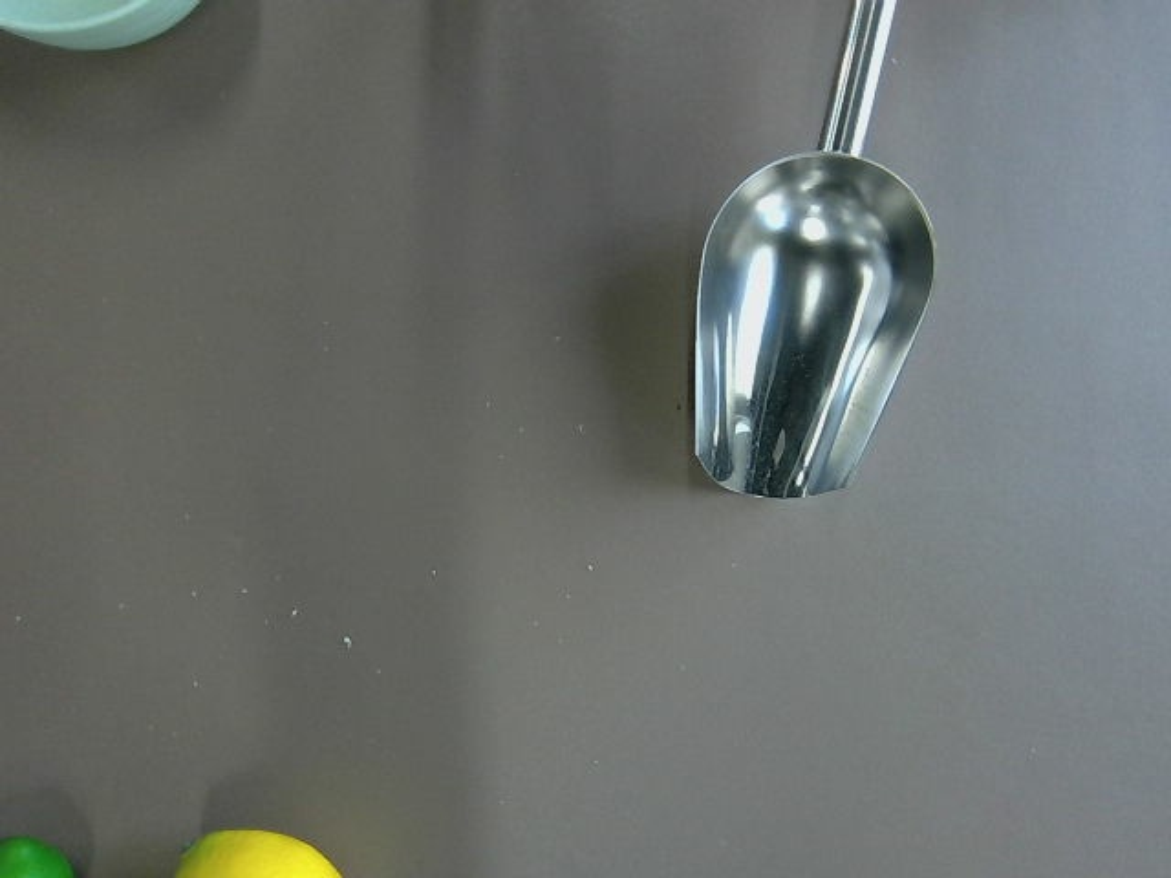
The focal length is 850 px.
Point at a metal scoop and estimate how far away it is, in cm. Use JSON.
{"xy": [818, 251], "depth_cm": 36.6}
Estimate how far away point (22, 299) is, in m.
0.382
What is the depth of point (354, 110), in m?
0.389
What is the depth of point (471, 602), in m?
0.382
